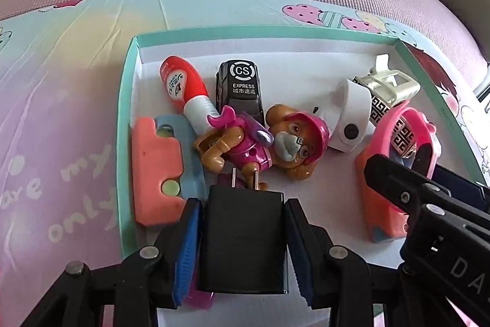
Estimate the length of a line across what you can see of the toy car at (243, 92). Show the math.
Actual size ≈ 3.0 cm
Edges: (216, 95), (260, 91)
Size in the image = √((260 − 216)² + (95 − 91)²) = 44 px
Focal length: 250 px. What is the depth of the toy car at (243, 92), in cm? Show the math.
Distance = focal length × actual size / size in the image = 250 × 3.0 / 44 = 17.0 cm
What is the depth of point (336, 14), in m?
0.30
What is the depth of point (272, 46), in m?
0.22
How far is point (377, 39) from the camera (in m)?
0.24
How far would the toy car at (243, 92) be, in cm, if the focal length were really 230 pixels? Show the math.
Distance = focal length × actual size / size in the image = 230 × 3.0 / 44 = 15.7 cm
